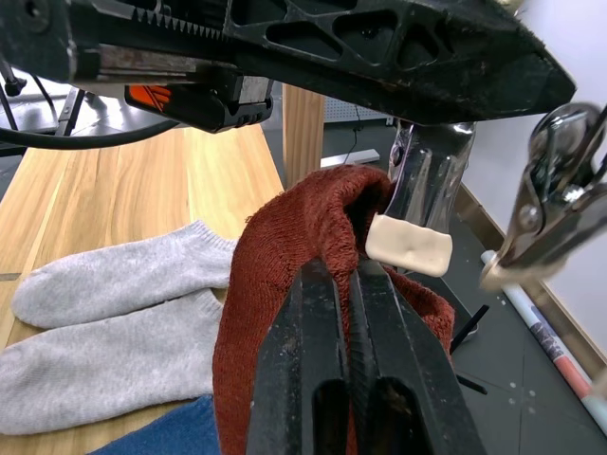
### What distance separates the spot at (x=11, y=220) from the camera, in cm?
around 38.9 cm

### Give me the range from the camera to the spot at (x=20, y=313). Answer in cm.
around 29.4 cm

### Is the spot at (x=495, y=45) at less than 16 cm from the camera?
yes

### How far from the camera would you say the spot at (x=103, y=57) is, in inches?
around 2.6 in

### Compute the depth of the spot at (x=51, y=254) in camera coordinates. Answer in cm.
around 36.0 cm

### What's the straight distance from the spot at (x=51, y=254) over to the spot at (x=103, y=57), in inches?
around 14.4 in

